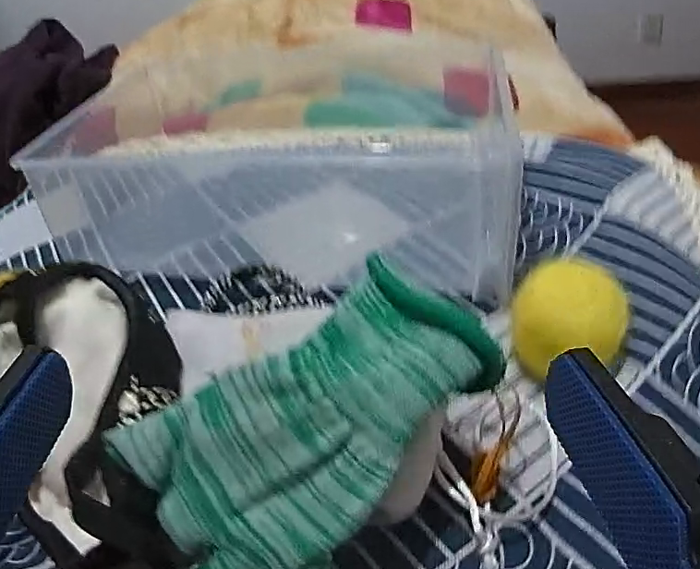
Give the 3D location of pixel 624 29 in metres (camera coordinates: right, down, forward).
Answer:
(0.887, -0.764, 1.521)

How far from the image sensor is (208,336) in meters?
0.199

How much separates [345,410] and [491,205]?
0.369 ft

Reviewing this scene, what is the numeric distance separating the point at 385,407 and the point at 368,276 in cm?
4.4

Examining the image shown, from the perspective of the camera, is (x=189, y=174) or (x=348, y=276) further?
(x=348, y=276)

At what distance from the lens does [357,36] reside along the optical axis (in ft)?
2.373

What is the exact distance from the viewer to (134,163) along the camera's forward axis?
242 millimetres

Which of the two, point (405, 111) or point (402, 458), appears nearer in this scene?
point (402, 458)

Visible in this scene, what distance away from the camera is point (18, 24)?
1473 millimetres

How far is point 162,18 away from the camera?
1.503 meters

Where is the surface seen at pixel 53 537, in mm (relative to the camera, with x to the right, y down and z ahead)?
(-88, 81, 146)

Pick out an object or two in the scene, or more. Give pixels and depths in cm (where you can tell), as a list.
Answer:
- yellow ball [569,320]: 20.0 cm
- green glove [295,445]: 14.6 cm
- clear bin [267,196]

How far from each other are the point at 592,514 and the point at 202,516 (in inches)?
4.86

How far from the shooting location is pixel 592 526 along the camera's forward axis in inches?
6.53

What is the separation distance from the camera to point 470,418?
0.209 m

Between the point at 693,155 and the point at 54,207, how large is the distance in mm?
1632

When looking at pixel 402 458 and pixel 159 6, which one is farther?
pixel 159 6

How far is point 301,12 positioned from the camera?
0.777 meters
